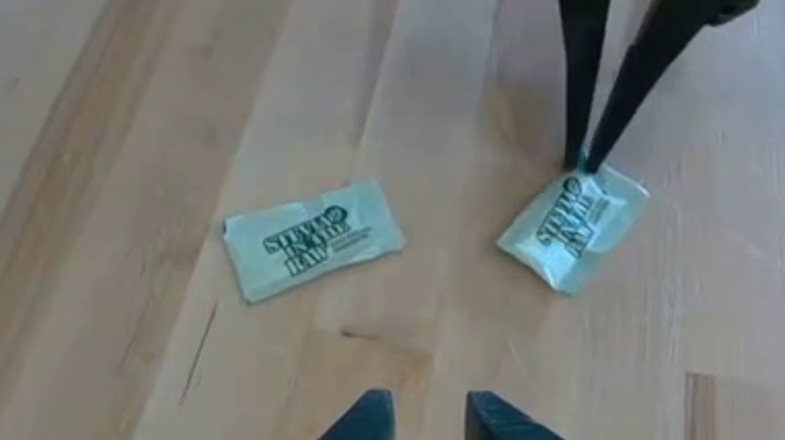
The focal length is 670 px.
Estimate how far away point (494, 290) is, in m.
0.24
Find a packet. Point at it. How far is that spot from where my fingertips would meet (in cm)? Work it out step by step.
Where the fingertips would meet: at (444, 427), depth ≈ 10.9 cm
Packet: at (294, 241), depth ≈ 24.3 cm
Forward = object depth - fingertip depth = 24.3 - 10.9 = 13.4 cm
Right of the fingertips ≈ -4.1 cm
Down from the fingertips ≈ -4.4 cm
Distance = √(forward² + right² + down²) = √(13.4² + (-4.1)² + (-4.4)²) = 14.7 cm
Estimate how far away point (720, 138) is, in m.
0.28
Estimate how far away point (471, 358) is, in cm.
23.0
